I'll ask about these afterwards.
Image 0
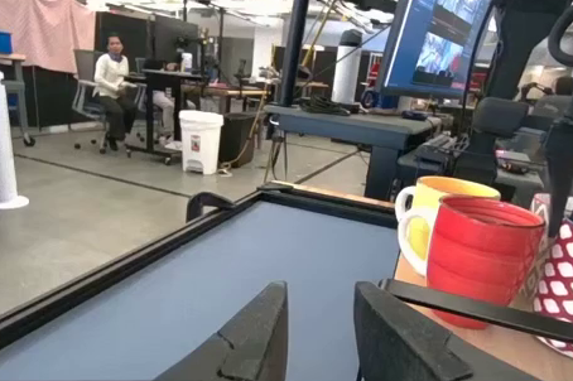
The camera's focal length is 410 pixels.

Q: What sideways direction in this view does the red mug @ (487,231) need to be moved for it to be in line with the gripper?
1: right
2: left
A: 2
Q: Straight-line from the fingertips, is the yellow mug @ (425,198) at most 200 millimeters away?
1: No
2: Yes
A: 1
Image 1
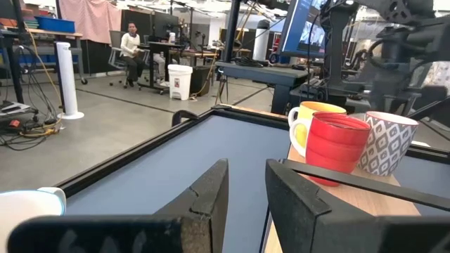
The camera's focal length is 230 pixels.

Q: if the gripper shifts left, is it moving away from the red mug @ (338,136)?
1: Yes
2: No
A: 1
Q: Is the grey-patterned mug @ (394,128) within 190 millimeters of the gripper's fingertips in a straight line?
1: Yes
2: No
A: 2
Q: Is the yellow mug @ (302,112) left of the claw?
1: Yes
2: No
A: 2
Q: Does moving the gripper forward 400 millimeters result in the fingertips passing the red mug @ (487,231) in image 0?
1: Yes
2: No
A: 1
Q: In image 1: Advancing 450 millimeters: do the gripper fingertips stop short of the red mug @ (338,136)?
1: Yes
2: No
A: 2
